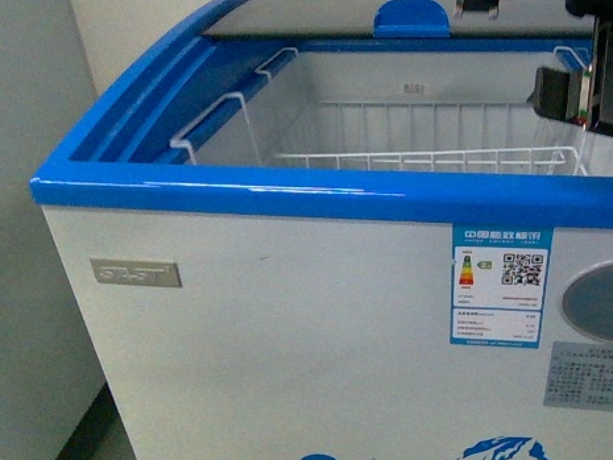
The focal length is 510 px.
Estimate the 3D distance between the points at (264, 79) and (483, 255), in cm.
43.0
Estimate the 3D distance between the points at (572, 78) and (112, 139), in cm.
36.8
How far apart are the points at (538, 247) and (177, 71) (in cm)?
39.1
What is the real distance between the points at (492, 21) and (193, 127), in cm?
34.5
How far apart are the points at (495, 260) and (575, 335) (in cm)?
7.8
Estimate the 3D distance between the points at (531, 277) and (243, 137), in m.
0.40
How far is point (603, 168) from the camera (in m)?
0.56
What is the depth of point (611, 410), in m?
0.42
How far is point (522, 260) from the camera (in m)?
0.36
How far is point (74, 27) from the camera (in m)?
0.95
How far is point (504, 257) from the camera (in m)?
0.36
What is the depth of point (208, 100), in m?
0.57
